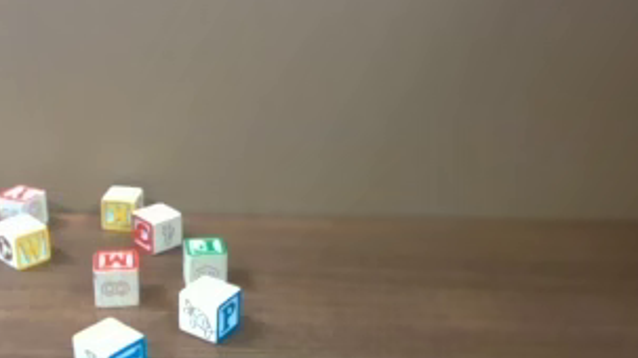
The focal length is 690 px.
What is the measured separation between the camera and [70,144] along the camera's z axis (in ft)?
1.95

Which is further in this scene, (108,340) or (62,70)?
(62,70)

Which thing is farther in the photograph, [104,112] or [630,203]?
[630,203]

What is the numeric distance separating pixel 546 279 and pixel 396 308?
0.472ft

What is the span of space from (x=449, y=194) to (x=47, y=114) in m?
0.38

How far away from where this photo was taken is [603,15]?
24.70 inches

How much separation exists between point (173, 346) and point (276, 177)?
0.24 metres

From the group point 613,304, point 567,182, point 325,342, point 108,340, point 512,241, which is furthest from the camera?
point 567,182

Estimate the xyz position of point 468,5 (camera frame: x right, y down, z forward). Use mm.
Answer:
(125, -147, 606)

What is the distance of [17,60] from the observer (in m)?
0.56

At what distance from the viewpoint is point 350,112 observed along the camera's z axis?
62.3 cm

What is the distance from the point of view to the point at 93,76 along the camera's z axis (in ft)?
1.90

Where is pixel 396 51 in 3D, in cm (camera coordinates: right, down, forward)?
(6.6, -10.9, 61.0)

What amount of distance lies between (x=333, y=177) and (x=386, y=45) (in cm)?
12.7

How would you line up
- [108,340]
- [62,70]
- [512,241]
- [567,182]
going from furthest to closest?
[567,182] > [512,241] > [62,70] > [108,340]

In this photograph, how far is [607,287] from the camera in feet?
1.85

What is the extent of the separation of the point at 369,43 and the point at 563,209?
0.849 feet

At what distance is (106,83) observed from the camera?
581mm

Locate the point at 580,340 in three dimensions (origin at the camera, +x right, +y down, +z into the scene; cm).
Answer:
(18.0, 11.3, 48.4)

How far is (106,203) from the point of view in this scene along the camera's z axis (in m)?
0.57

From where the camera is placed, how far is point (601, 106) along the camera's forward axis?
0.66 meters

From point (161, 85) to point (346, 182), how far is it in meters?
0.19

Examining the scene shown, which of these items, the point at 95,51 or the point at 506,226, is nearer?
the point at 95,51
